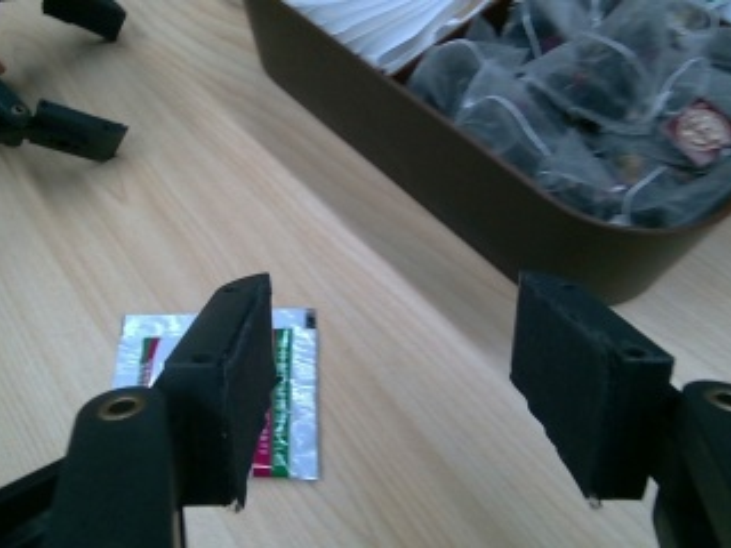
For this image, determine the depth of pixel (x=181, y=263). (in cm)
22.9 cm.

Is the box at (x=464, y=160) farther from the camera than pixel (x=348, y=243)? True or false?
False.

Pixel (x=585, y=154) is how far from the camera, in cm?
18.7 cm.

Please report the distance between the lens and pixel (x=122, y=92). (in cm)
28.2 cm.

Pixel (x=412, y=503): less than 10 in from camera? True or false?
True.

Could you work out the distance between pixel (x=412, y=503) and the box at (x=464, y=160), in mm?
127 mm.

